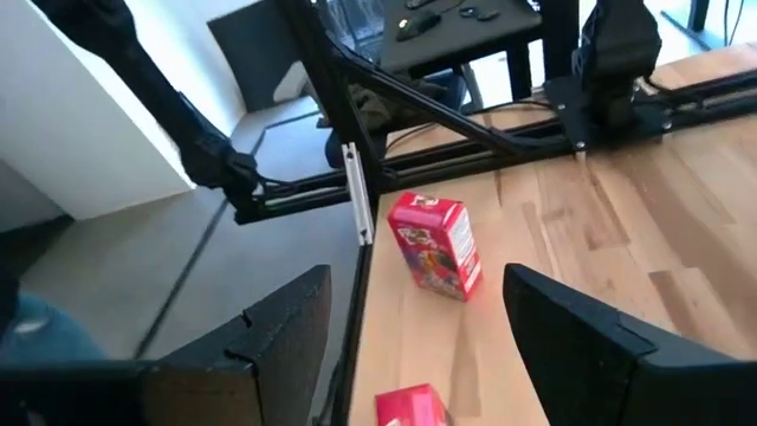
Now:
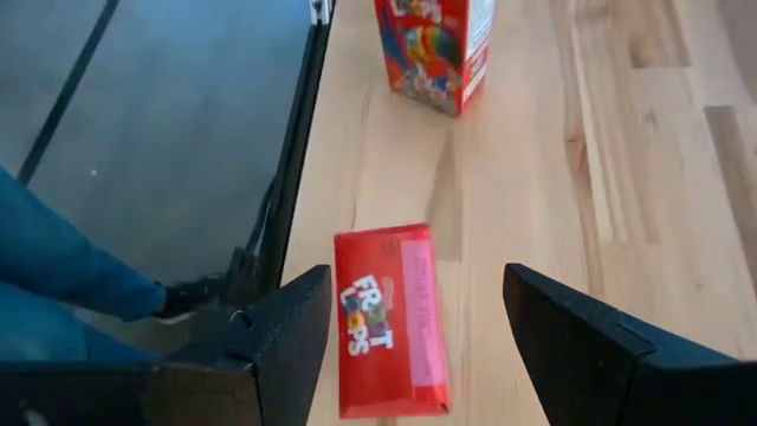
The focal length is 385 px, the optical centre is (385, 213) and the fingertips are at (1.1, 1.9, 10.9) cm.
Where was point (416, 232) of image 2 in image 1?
[425, 388]
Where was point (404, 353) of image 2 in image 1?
out of view
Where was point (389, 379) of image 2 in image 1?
out of view
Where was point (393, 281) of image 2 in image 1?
[409, 421]
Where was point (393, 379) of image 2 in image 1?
out of view
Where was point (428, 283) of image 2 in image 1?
[431, 422]
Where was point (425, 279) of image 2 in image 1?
[428, 420]
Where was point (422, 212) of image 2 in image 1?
[448, 378]
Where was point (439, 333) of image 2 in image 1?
out of view
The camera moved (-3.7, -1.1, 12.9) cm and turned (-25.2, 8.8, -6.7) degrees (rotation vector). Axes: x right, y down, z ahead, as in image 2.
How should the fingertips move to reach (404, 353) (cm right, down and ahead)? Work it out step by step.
Same point in image 1: out of view, so can't triangulate
Depth by eye: about 13.9 cm
Right of the camera = (x - centre x) * depth / focal length = (404 - 385) * 13.9 / 385 = 0.7 cm
Down from the camera = (y - centre y) * depth / focal length = (353 - 213) * 13.9 / 385 = 5.1 cm
Offset = (right, down, depth) - fingertips = (0.7, 5.1, 13.9) - (1.1, 1.9, 10.9) = (-0.4, 3.2, 3.0) cm
Between the fingers? no
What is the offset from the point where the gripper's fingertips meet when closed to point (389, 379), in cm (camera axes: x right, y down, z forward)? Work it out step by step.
Same point in image 1: out of view, so can't triangulate
Depth by eye: about 13.6 cm
Right of the camera = (x - centre x) * depth / focal length = (389 - 385) * 13.6 / 385 = 0.1 cm
Down from the camera = (y - centre y) * depth / focal length = (379 - 213) * 13.6 / 385 = 5.9 cm
Offset = (right, down, depth) - fingertips = (0.1, 5.9, 13.6) - (1.1, 1.9, 10.9) = (-1.0, 4.0, 2.7) cm
Between the fingers? no
